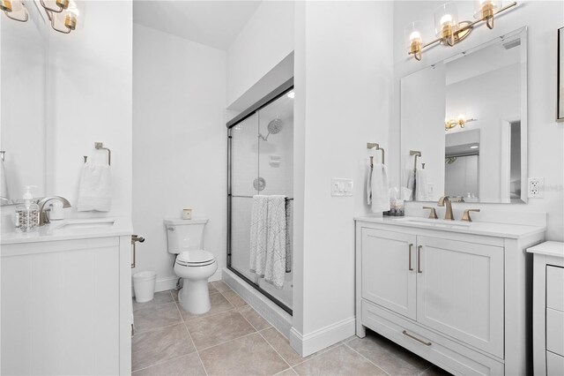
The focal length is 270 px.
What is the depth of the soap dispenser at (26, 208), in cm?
124.8
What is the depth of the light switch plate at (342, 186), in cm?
191.0
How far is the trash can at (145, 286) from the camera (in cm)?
254.1
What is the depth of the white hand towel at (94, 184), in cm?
179.9
